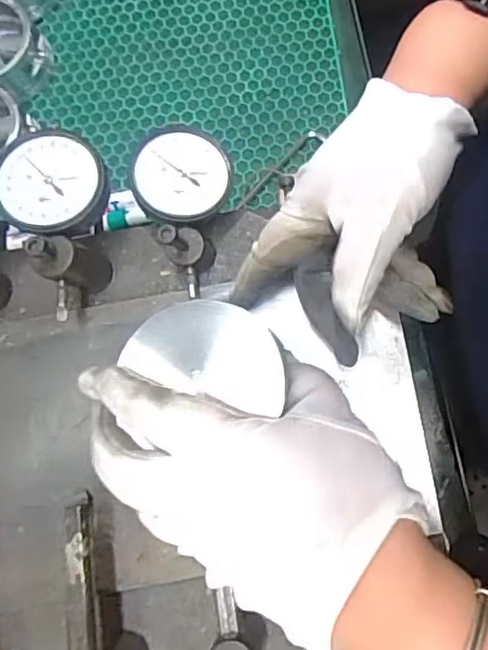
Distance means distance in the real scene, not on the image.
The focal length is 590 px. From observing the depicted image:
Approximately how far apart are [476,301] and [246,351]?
0.420ft

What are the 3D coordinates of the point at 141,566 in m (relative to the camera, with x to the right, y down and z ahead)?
(-0.049, 0.120, 0.331)

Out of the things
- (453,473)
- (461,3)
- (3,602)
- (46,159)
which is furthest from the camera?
(453,473)

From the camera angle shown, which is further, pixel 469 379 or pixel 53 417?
pixel 53 417

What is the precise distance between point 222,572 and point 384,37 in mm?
600

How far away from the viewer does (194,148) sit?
325 mm

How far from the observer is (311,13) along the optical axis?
19.57 inches

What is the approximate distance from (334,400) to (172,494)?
0.256 ft

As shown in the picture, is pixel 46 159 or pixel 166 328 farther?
pixel 46 159

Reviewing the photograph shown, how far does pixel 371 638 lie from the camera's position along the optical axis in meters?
0.228

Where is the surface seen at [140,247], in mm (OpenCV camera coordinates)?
(-59, -48, 355)

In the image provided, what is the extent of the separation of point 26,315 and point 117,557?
141 mm

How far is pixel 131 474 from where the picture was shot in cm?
26.6

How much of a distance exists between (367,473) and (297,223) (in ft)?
0.376

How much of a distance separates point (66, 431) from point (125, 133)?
10.76 inches

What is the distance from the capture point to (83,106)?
1.705 ft

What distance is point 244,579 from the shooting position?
26.0 centimetres

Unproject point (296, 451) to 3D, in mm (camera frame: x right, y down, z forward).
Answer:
(22, 49, 243)

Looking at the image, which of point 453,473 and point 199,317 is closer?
point 199,317

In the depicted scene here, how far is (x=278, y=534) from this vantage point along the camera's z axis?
24.4 cm

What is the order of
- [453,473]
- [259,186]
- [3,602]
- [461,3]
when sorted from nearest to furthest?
[461,3] → [3,602] → [453,473] → [259,186]

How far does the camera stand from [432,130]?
236mm

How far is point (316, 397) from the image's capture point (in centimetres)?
27.2
